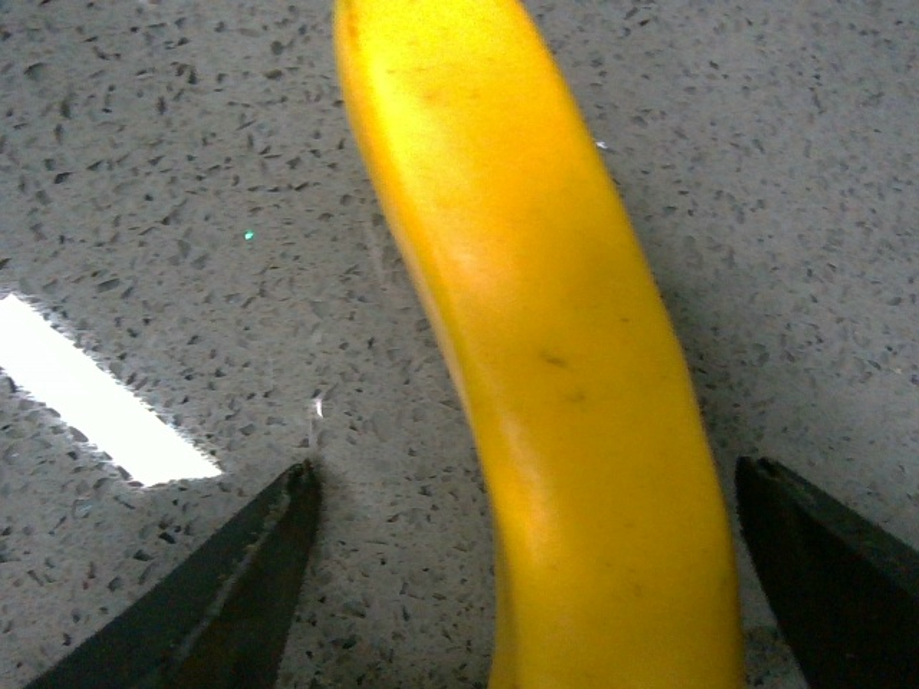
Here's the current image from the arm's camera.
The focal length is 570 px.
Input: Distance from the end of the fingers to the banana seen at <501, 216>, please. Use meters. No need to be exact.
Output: Around 0.05 m.
